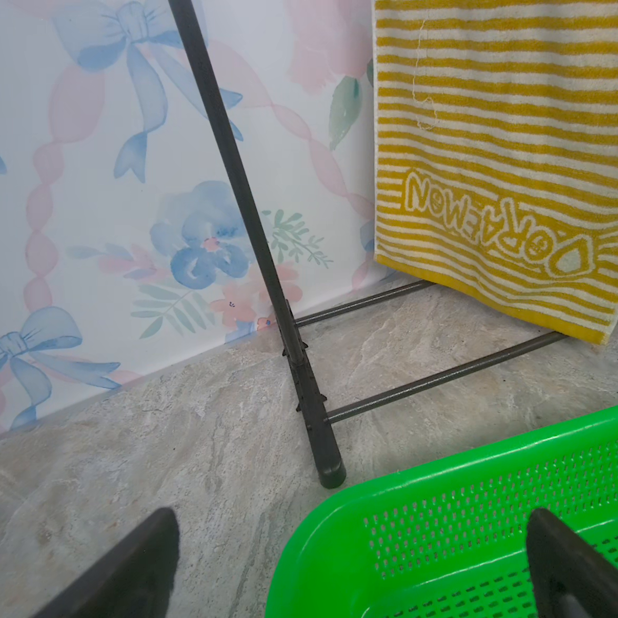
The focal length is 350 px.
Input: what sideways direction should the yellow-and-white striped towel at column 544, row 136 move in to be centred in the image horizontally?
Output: Left.
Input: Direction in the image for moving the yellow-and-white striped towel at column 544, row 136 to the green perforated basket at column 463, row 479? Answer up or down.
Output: Down.
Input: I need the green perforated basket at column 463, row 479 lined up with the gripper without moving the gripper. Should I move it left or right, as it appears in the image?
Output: Left.
